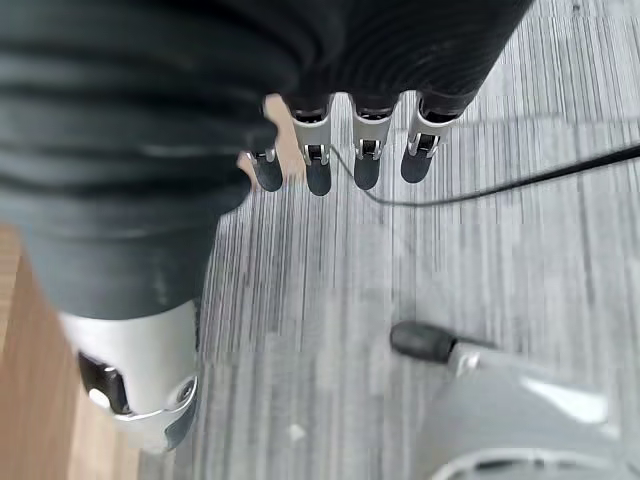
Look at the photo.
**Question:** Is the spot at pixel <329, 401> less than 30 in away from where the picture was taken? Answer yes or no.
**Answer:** yes

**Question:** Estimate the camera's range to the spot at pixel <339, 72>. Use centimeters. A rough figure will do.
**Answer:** 7 cm

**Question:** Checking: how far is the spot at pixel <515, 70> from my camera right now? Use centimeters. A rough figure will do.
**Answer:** 63 cm

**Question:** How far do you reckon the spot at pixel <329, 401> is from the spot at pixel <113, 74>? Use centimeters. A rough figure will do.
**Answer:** 64 cm

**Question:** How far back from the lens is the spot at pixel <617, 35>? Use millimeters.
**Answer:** 603 mm

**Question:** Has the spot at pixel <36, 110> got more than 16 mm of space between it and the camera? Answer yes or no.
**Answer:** yes

